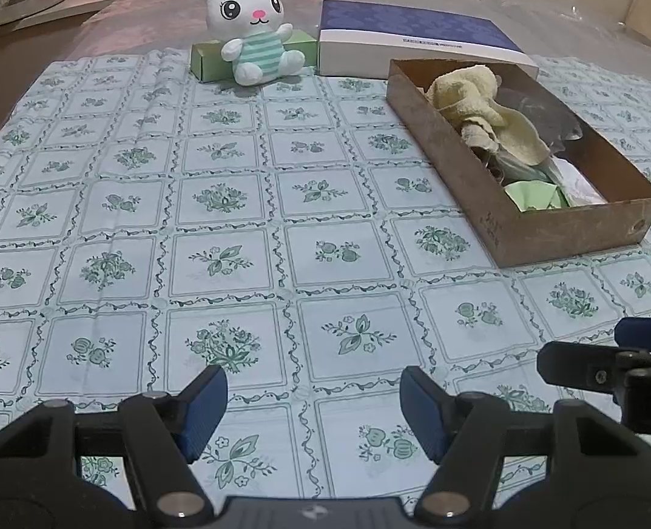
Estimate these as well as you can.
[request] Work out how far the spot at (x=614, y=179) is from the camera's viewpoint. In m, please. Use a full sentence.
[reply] Relative to the camera, the spot at (x=614, y=179) sits at a depth of 0.455 metres.
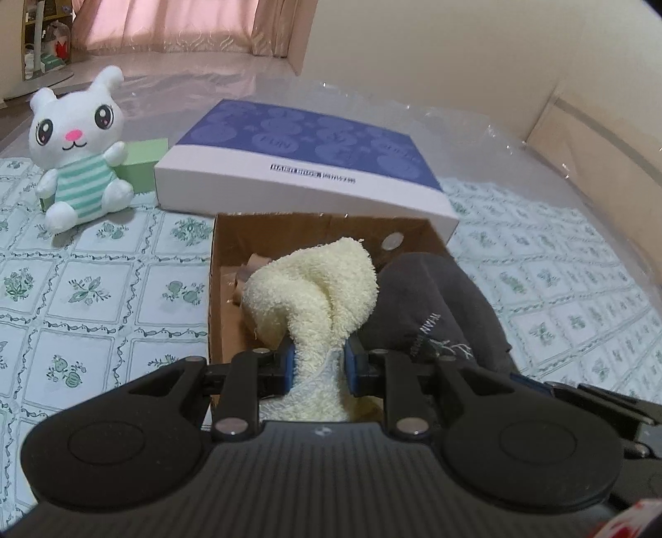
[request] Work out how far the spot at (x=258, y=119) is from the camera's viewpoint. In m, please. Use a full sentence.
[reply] Relative to the camera, the spot at (x=258, y=119) sits at a depth of 0.424 metres.
